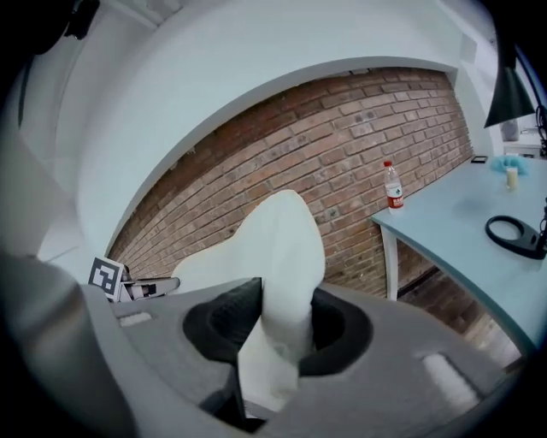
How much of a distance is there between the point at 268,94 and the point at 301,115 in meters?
0.16

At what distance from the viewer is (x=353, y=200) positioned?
54.3 cm

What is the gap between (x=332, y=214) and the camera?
1.876ft

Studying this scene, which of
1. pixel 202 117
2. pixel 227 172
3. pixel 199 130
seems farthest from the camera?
pixel 227 172

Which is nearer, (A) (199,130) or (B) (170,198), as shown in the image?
(A) (199,130)

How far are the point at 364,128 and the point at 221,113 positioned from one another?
61.6cm

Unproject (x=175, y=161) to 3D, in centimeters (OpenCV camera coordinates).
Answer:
(-51.6, -27.6, 54.3)

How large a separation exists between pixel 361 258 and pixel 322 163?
53.6cm

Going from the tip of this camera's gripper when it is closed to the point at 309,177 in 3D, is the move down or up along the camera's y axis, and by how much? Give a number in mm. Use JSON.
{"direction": "up", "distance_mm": 215}

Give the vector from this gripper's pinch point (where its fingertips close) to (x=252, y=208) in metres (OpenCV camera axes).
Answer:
(-0.103, -0.083, 0.506)

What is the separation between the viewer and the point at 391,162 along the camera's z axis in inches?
15.00

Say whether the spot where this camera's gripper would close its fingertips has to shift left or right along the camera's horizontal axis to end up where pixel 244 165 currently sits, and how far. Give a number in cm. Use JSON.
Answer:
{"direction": "left", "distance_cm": 13.3}

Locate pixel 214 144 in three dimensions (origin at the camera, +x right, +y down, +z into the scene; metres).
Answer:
(-0.294, -0.342, 0.549)

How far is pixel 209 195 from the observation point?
620 millimetres

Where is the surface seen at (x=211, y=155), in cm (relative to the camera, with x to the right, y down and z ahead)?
(-31.4, -29.2, 56.5)

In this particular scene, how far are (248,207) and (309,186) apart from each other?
11.91 inches

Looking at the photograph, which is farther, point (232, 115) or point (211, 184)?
point (211, 184)

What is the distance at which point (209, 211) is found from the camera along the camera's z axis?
0.64 metres

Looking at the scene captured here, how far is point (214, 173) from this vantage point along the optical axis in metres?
0.59

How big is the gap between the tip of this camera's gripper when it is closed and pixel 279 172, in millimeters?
508

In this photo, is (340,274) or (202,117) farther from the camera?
(340,274)

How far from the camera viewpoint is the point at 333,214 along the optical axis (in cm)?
57.1

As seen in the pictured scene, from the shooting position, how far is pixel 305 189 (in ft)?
1.84

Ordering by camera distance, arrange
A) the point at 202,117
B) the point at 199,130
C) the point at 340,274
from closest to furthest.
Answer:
the point at 202,117 < the point at 199,130 < the point at 340,274

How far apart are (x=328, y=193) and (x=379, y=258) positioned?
49.4 centimetres

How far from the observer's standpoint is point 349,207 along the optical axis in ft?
1.81

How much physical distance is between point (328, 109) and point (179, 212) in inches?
37.44
